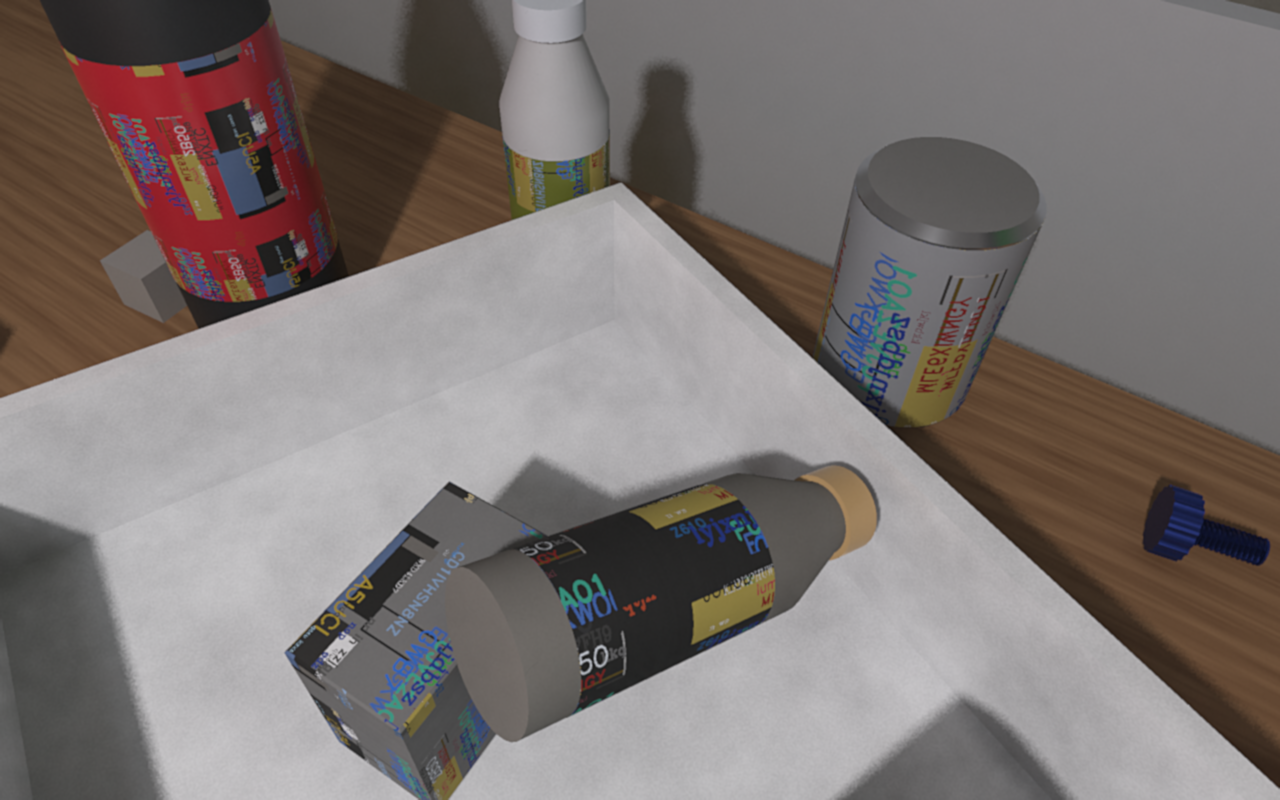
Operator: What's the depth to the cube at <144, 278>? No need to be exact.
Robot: roughly 16 inches
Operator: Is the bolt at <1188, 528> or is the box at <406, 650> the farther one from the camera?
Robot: the bolt
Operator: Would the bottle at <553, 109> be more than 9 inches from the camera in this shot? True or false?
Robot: true
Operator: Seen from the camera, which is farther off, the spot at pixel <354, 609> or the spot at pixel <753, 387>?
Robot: the spot at pixel <753, 387>
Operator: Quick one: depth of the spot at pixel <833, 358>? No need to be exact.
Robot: roughly 15 inches
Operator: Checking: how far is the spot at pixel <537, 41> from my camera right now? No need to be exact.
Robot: roughly 14 inches
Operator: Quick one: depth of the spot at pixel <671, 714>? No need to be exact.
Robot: roughly 12 inches
